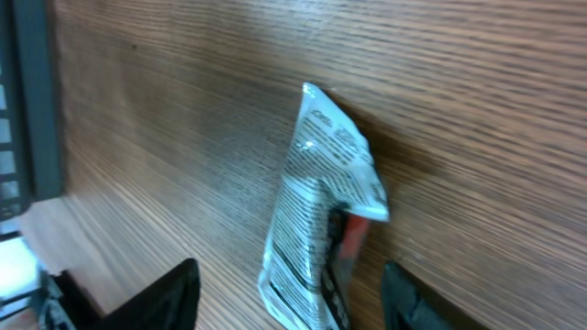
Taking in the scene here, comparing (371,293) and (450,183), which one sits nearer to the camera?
(450,183)

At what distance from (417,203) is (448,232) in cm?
1.6

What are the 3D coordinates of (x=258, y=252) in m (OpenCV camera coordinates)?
(-0.021, 0.057, 0.191)

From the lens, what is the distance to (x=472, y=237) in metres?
0.12

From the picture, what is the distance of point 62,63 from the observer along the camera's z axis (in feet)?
1.05

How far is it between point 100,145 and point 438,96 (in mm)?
311

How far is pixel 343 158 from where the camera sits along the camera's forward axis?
0.12 m

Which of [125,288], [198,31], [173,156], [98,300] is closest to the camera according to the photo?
[198,31]

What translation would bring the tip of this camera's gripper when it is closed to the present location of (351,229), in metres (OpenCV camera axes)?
(0.029, -0.004, 0.046)

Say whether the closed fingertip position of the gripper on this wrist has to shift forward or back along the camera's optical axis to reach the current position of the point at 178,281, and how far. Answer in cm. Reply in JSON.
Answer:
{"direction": "back", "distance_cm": 1.8}

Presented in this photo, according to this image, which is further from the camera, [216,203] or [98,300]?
[98,300]

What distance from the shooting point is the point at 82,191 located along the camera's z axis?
1.141 feet

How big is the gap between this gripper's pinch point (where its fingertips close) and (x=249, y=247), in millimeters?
105

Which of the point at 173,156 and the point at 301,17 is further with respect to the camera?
the point at 173,156

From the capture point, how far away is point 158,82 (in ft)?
0.74

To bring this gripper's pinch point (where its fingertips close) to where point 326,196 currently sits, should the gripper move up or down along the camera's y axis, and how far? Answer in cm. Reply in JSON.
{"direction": "up", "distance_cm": 2.1}

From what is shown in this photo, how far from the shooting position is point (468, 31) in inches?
4.25

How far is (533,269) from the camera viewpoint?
4.26 inches

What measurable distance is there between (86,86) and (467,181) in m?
0.34

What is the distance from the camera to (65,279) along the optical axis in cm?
43.1

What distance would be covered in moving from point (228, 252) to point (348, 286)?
0.09m

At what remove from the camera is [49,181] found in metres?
0.37

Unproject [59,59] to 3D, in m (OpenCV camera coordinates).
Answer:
(-0.255, -0.116, 0.324)

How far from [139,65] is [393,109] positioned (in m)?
0.20

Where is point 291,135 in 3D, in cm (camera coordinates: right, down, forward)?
(0.0, -1.6, 16.1)

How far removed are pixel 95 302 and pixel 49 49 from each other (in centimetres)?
31.7

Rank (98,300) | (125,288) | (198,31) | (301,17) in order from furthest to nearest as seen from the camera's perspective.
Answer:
(98,300) → (125,288) → (198,31) → (301,17)
